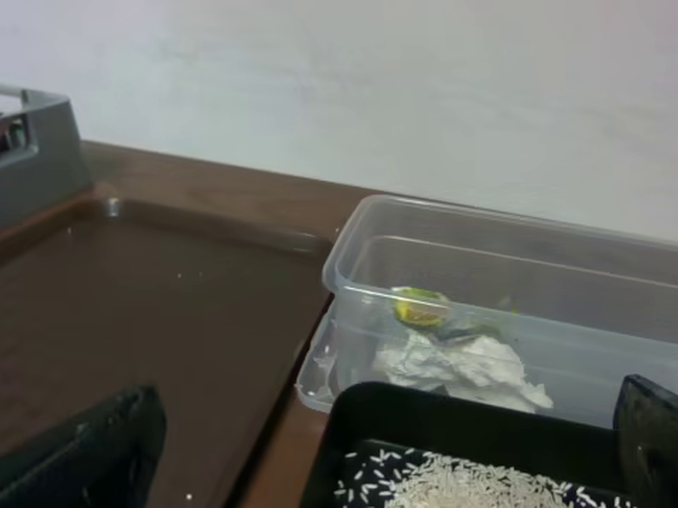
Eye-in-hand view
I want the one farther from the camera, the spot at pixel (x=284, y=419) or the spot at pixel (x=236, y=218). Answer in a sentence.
The spot at pixel (x=236, y=218) is farther.
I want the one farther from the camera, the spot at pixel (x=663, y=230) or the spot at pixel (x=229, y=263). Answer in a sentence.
The spot at pixel (x=663, y=230) is farther.
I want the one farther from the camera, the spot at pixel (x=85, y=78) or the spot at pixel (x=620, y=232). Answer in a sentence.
The spot at pixel (x=85, y=78) is farther.
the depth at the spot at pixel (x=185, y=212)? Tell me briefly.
Looks like 0.510 metres.
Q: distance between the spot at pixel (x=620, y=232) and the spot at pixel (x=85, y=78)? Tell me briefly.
Close to 0.749 metres.
